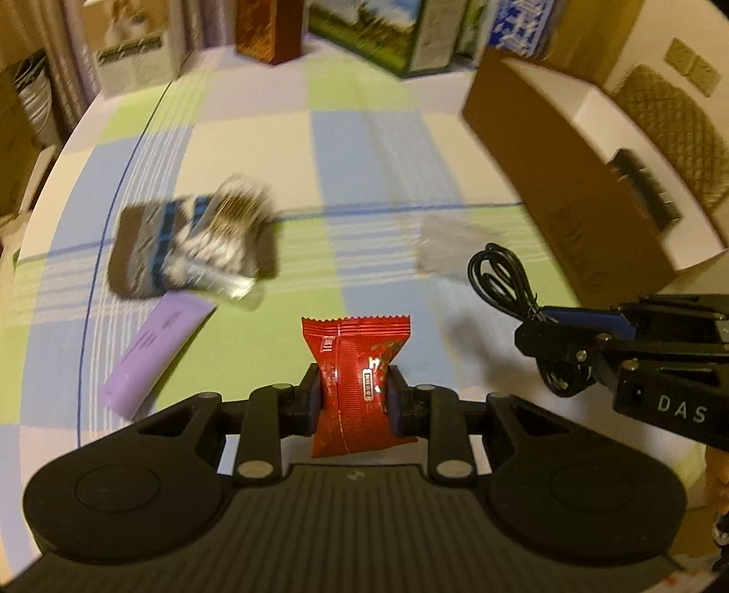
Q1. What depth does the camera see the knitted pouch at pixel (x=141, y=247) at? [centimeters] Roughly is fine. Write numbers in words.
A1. Twenty-three centimetres

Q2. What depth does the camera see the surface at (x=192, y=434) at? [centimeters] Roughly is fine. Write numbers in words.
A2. Seven centimetres

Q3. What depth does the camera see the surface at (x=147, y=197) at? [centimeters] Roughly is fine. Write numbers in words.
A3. Twenty-eight centimetres

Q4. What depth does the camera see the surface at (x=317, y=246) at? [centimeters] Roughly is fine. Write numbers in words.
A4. Twenty-eight centimetres

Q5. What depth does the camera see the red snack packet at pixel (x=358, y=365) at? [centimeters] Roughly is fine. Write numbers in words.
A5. Fourteen centimetres

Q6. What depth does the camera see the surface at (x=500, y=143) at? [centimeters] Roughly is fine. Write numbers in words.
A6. Thirty-five centimetres

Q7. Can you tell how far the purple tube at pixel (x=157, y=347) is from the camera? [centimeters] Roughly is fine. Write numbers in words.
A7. Twenty centimetres

